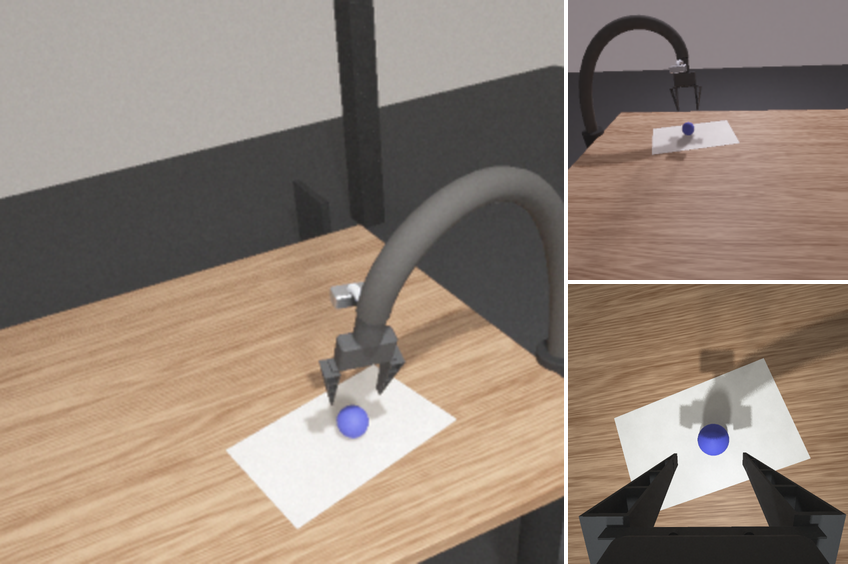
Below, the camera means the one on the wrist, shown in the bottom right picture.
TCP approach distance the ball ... 0.050 m
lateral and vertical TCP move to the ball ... 0.005 m to the right, 0.008 m up
